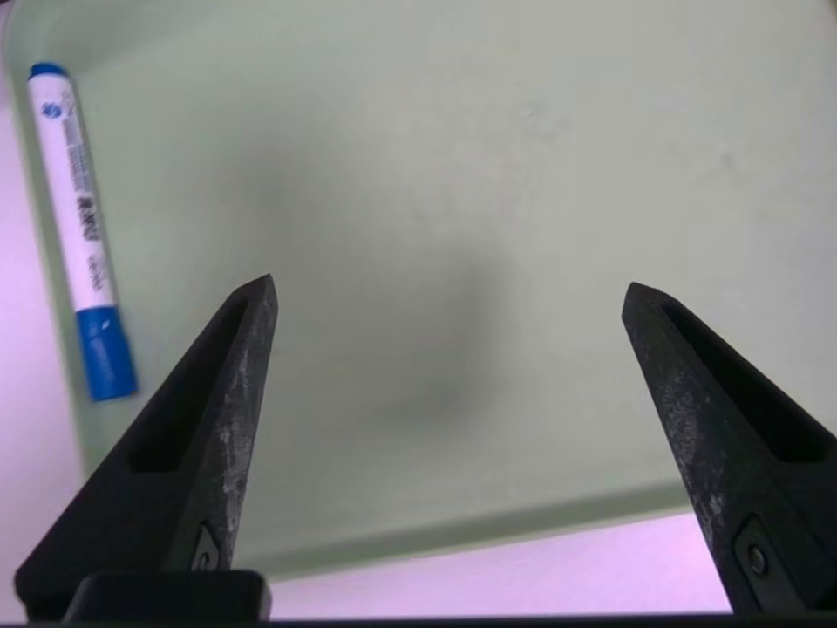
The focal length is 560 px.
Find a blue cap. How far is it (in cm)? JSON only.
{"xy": [109, 369], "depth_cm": 22.7}
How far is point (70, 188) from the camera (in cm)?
23.2
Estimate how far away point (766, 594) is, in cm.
7.3
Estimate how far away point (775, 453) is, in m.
0.081
